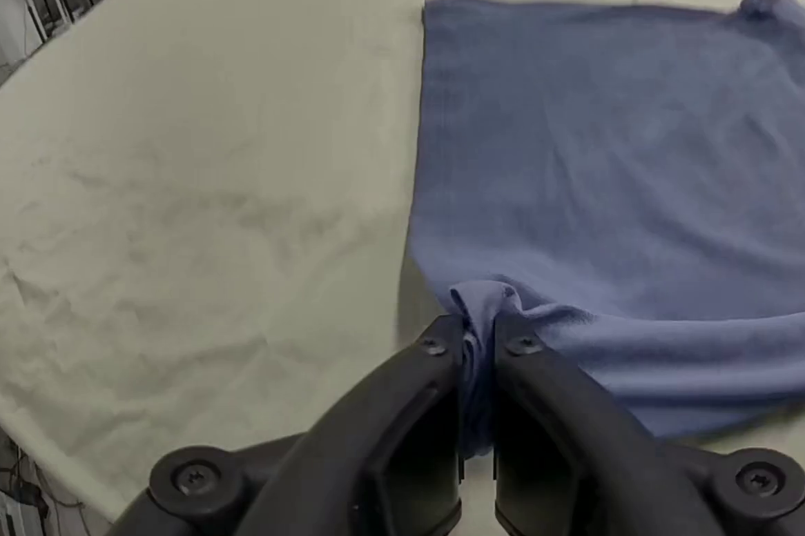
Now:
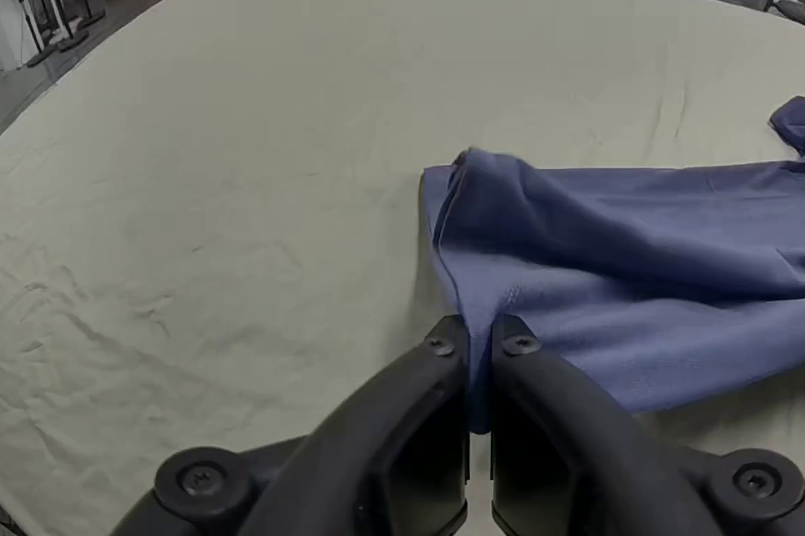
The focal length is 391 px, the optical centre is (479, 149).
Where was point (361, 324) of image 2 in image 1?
[350, 132]
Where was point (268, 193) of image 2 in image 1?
[272, 56]
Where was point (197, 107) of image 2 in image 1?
[208, 15]
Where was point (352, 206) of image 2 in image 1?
[349, 56]
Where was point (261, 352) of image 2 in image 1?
[251, 162]
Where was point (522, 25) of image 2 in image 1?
out of view
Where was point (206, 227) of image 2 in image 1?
[212, 85]
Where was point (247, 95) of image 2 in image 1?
[255, 1]
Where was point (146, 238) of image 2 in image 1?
[154, 103]
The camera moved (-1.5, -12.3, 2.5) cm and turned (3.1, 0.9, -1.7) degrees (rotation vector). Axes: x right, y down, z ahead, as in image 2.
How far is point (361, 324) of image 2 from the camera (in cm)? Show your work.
Same point in image 1: (350, 132)
Lens distortion: too large to triangulate
Estimated depth ≈ 24.7 cm
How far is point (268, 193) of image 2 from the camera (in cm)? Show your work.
Same point in image 1: (272, 56)
Lens distortion: too large to triangulate
Estimated depth ≈ 33.0 cm
